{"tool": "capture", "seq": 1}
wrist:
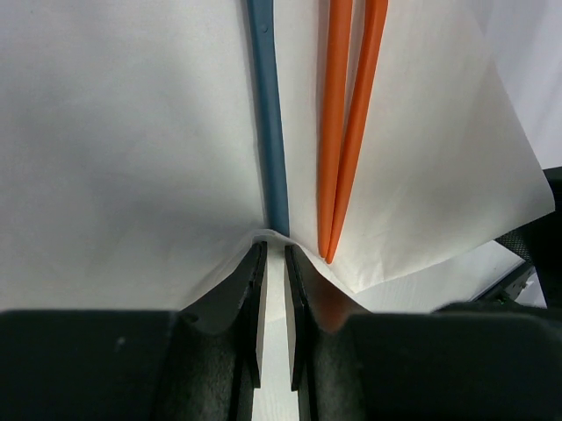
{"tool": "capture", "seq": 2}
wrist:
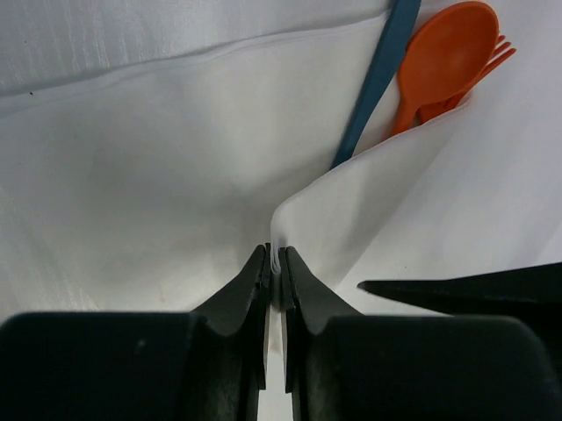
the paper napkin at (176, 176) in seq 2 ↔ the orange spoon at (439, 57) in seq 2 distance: 0.124 m
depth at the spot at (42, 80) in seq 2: 0.092 m
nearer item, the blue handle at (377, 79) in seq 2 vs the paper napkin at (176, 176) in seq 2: the paper napkin
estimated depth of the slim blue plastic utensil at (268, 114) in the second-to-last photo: 0.119 m
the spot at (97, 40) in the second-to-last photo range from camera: 0.085 m
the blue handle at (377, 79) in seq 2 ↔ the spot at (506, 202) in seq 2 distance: 0.222 m
